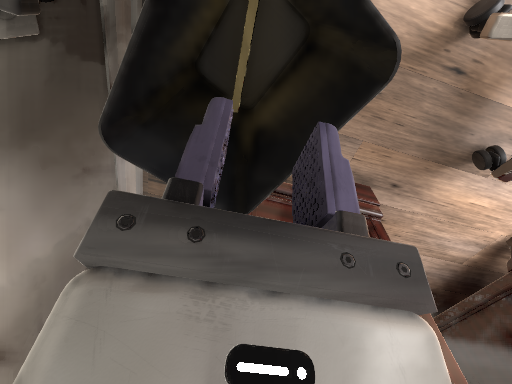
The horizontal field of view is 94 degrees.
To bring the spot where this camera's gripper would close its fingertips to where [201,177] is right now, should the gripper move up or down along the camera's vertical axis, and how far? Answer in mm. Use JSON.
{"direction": "down", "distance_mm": 23}

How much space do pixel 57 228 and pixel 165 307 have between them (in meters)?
0.498

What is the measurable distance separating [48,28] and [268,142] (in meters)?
0.323

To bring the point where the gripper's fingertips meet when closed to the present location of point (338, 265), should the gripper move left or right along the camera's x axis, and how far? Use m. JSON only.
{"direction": "right", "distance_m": 0.017}

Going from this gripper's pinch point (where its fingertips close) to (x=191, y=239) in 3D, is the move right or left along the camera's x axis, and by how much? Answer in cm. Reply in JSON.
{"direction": "left", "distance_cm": 2.3}

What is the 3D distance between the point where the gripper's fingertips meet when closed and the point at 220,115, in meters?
0.034

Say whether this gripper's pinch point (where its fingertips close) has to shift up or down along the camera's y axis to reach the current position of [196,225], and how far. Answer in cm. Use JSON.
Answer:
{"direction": "down", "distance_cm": 3.7}

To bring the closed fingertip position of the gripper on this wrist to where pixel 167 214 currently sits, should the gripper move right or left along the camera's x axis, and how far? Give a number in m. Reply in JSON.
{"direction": "left", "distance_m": 0.030}

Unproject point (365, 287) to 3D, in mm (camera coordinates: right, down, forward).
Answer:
(30, 26, 65)

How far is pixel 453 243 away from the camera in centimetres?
88.1

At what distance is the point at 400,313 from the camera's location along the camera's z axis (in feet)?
0.211

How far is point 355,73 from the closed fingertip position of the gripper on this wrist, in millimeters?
204

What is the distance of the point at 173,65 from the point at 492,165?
78.7 centimetres

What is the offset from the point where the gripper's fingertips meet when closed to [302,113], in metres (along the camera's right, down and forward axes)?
(0.059, -0.081, 0.204)

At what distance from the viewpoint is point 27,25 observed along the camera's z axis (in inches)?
10.51

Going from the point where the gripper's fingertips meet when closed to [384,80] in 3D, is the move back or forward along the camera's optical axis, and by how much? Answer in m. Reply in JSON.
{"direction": "forward", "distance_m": 0.090}

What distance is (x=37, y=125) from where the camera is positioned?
12.80 inches

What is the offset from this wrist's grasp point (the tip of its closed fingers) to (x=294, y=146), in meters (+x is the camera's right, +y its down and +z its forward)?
(0.043, -0.029, 0.175)

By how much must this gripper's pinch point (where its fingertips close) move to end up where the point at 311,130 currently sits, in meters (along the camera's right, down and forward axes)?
(0.061, -0.046, 0.159)

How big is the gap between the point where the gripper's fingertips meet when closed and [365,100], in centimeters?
15.2
